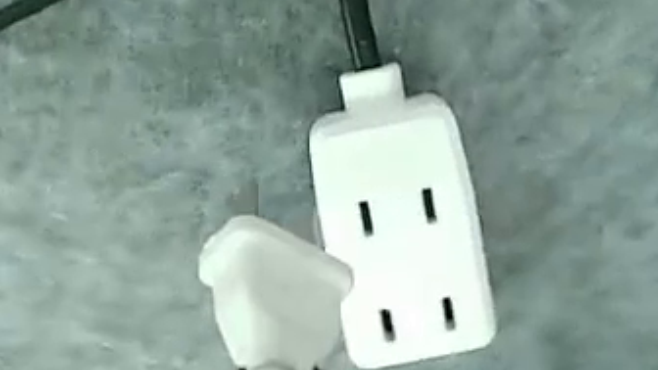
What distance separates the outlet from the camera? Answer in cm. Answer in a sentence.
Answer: The z-distance from the camera to the outlet is 16.8 centimeters.
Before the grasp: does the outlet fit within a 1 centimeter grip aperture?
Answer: no
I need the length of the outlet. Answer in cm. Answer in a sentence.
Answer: Tip to tip, the outlet measures about 5.7 centimeters.
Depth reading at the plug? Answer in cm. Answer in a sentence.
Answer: Looking through the camera, the plug is about 13.7 centimeters away.
